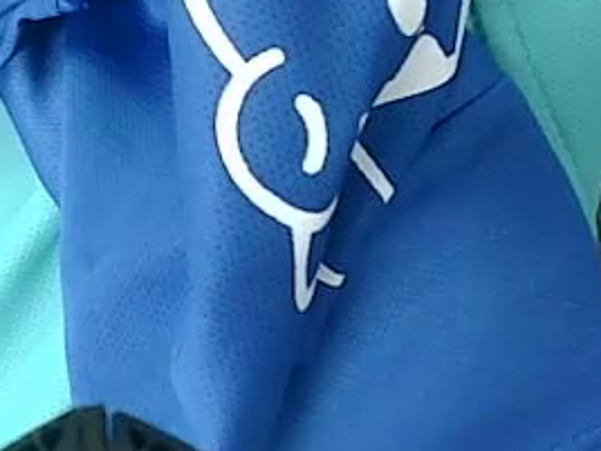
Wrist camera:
<question>What is the true 3D distance from the spot at (41, 19) to the spot at (487, 364)? Measure in cm. Format: JSON</question>
<answer>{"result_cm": 11.4}</answer>
<question>For this image, determine the depth of the spot at (41, 19). Measure in cm. Format: JSON</question>
<answer>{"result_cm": 19.8}</answer>
<question>Work out how far the spot at (599, 364) is from the spot at (28, 16). Measure in cm. Format: JSON</question>
<answer>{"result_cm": 14.0}</answer>
<question>How much distance separates the camera from the spot at (28, 16)? Measure in cm. Format: JSON</question>
<answer>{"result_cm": 19.4}</answer>
<question>Compared to the spot at (137, 297), how much farther from the lens is the spot at (599, 364)? Measure in cm. Format: JSON</question>
<answer>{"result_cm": 4.1}</answer>
<question>How far is the spot at (171, 176) to the spot at (137, 297)? Measure in cm. Format: JSON</question>
<answer>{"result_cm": 2.3}</answer>
<question>In this picture, how far from the camera is the spot at (487, 364)? Measure in cm. Format: JSON</question>
<answer>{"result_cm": 21.4}</answer>
